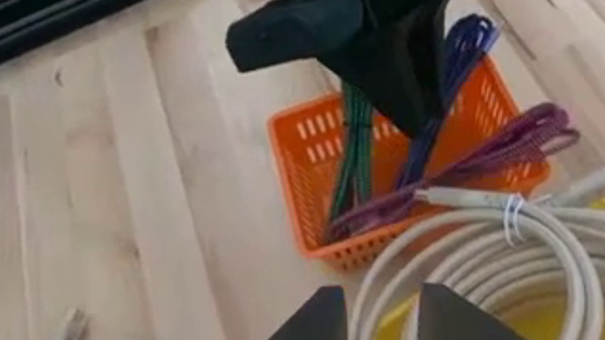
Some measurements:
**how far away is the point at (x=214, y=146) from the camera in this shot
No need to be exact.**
~50 cm

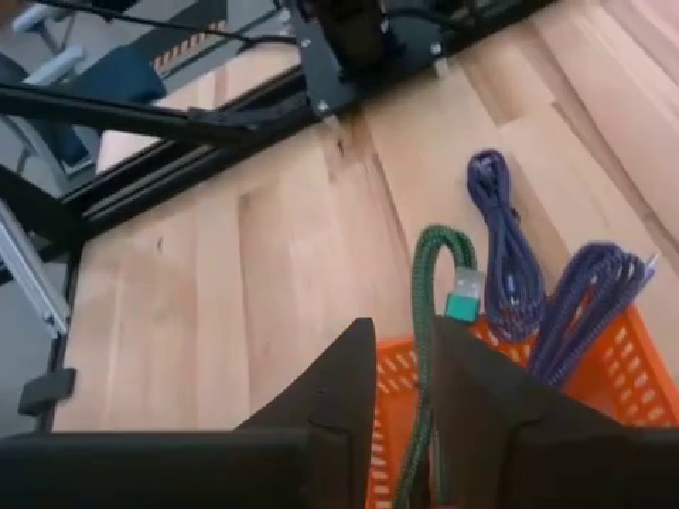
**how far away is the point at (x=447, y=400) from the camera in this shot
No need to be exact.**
~9 cm

